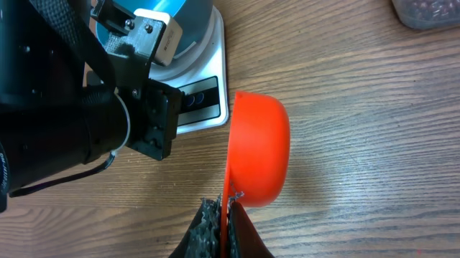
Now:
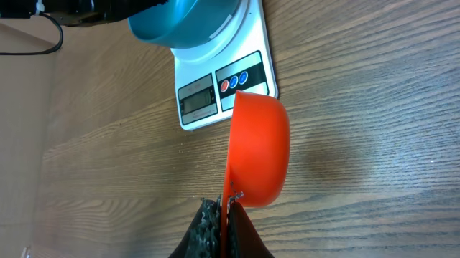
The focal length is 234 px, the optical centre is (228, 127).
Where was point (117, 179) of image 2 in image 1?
[53, 186]
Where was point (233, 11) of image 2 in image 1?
[199, 39]
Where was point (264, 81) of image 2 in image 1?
[218, 103]
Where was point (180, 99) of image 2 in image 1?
hidden
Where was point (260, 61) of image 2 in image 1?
[216, 86]
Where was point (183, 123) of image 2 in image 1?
hidden
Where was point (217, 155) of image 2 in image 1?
[166, 167]
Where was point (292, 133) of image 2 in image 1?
hidden
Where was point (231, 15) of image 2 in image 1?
[195, 42]
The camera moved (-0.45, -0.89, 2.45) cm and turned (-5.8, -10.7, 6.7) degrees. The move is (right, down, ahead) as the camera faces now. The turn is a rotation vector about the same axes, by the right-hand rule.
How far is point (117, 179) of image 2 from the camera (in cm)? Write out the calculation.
In image 1: (53, 186)
Lens distortion: small
Without the rotation = (53, 186) rotated by (5.8, 10.7, -6.7) degrees = (122, 172)
Disparity in y = 172 − 179 = -7 px, too small to triangulate
Depth by eye ≈ 45.4 cm
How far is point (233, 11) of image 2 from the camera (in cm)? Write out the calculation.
In image 1: (199, 39)
Lens distortion: small
Without the rotation = (199, 39) rotated by (5.8, 10.7, -6.7) degrees = (231, 13)
Disparity in x = 231 − 233 = -2 px, too small to triangulate
Depth by eye ≈ 26.9 cm
